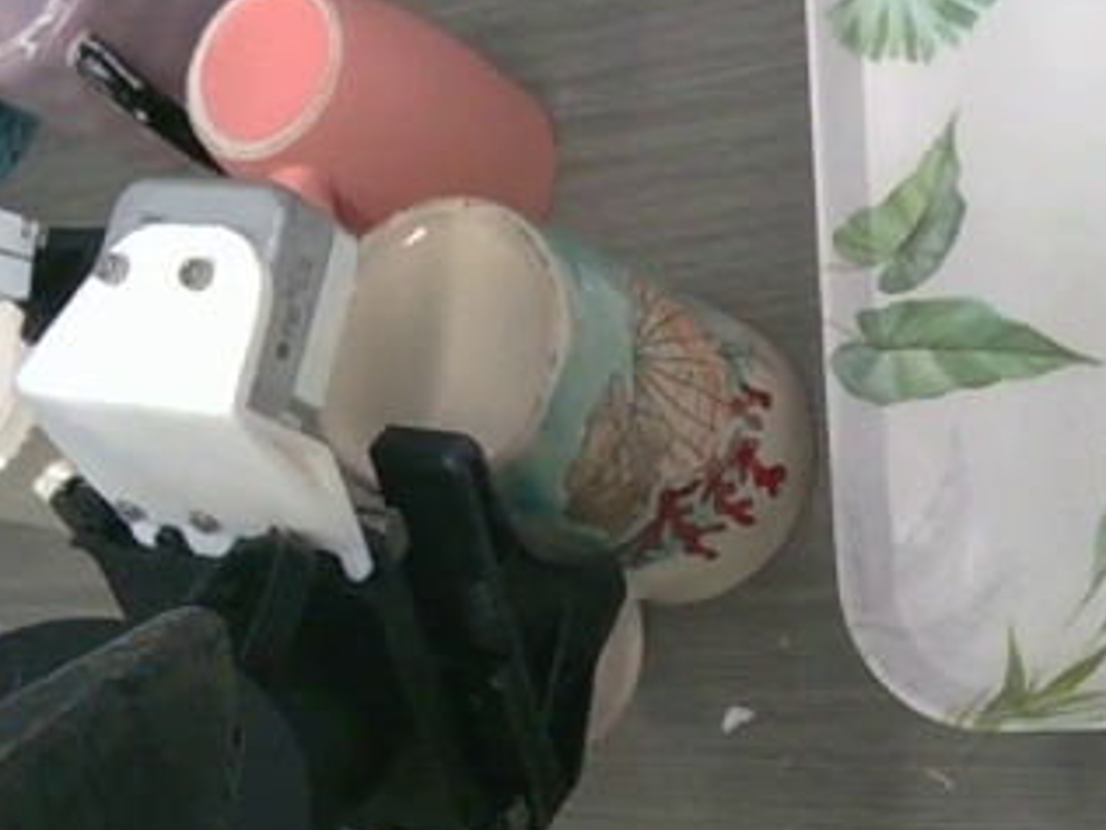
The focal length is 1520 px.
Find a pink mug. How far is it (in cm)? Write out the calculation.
Position in the image: (358, 110)
Edge pixels: (203, 32), (550, 206)
Apparent size = √((550 − 203)² + (206 − 32)²) = 388 px
Actual size ≈ 12.1 cm
Distance from the camera = focal length × actual size ÷ apparent size = 1520 × 12.1 ÷ 388 = 47.4 cm
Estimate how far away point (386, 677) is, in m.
0.298
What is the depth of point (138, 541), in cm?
30.7
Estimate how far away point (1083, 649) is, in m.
0.413
